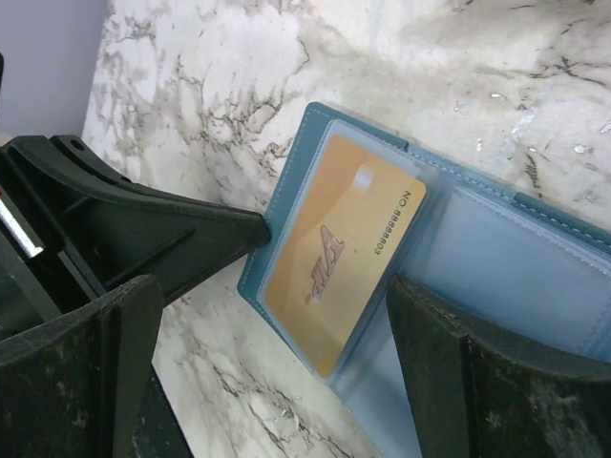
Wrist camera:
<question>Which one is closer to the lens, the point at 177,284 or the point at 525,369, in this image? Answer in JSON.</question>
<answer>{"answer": "point at 525,369"}</answer>
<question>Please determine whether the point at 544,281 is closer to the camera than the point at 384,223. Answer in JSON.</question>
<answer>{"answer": true}</answer>
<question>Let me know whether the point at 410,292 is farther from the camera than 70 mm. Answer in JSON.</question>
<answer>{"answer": true}</answer>
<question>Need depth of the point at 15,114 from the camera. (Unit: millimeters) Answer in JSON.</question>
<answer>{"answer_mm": 525}</answer>
